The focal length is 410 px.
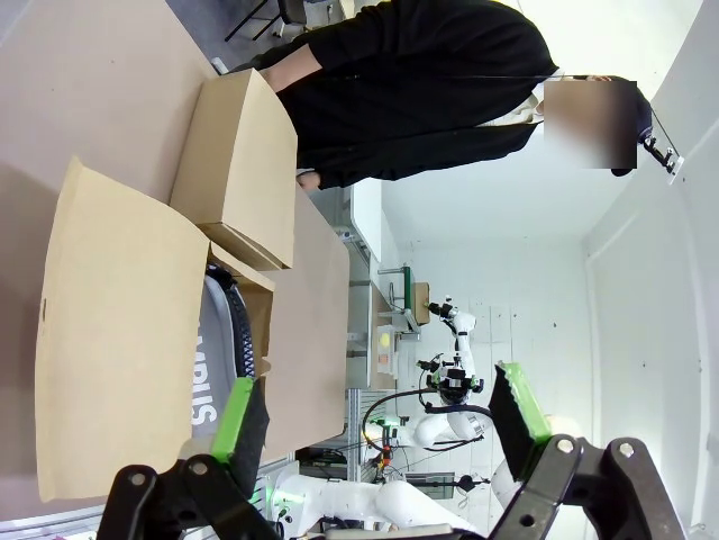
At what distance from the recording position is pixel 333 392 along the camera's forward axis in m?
1.10

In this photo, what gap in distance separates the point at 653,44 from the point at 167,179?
2.63 metres

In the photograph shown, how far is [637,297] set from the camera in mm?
2637

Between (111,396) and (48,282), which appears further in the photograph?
(111,396)

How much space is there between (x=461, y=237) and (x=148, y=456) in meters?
3.67

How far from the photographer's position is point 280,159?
22.85 inches

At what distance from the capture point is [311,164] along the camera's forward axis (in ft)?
3.11

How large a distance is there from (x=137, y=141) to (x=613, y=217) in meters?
3.53

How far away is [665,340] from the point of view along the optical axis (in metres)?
2.25

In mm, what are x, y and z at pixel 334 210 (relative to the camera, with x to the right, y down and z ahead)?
(-99, -257, 1603)

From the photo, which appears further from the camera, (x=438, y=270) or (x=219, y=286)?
(x=438, y=270)

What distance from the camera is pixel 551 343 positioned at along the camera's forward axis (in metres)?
3.35

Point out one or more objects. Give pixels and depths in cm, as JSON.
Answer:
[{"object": "person", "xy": [415, 80], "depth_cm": 75.9}, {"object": "box", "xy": [114, 327], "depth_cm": 27.1}]

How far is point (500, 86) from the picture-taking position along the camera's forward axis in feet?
2.43

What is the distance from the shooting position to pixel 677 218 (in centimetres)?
209.8

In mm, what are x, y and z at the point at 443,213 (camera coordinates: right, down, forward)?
(718, -536, 3414)

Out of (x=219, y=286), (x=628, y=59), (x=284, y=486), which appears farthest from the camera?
(x=628, y=59)

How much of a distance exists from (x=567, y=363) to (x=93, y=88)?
3774 millimetres
